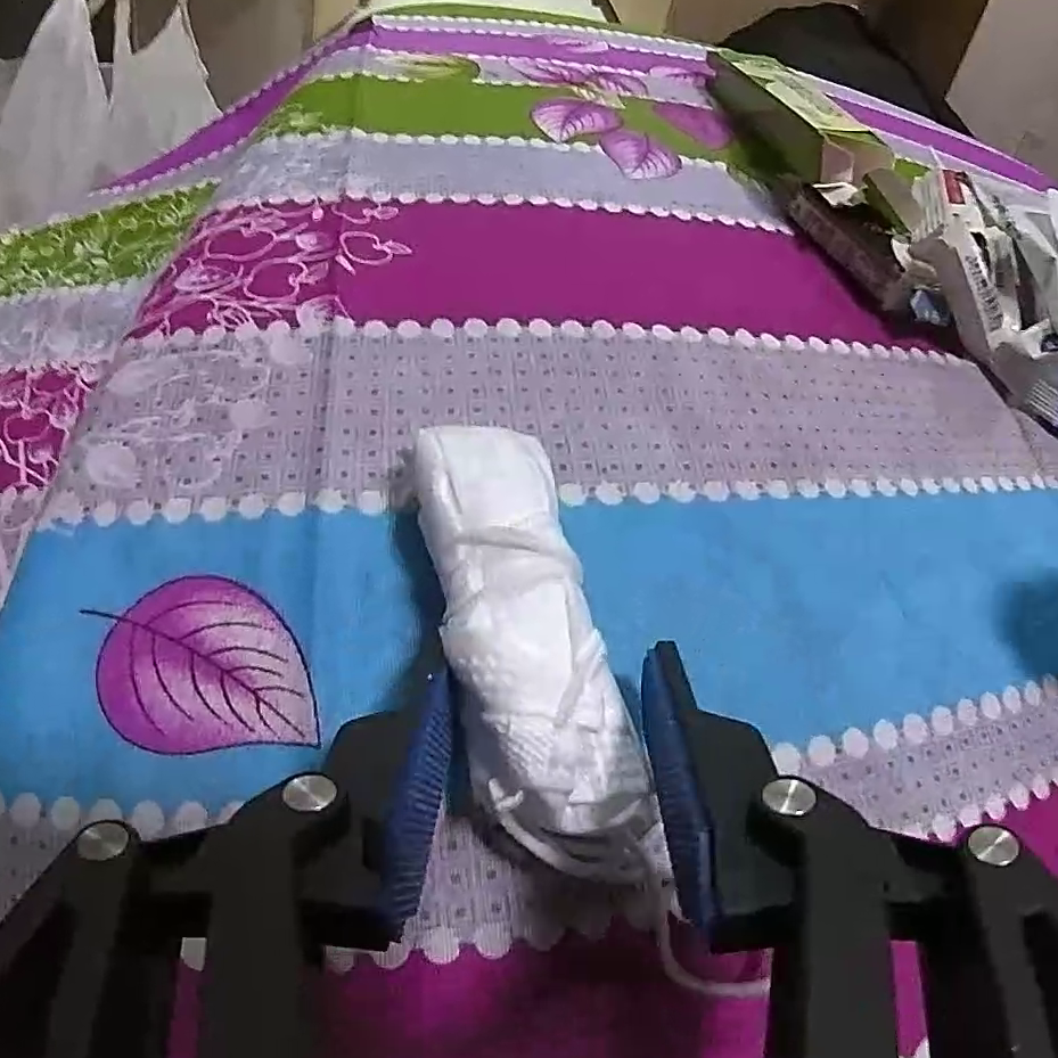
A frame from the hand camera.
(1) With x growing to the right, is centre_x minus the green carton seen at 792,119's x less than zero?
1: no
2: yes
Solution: 2
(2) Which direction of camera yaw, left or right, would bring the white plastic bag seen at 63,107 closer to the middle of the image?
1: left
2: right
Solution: 1
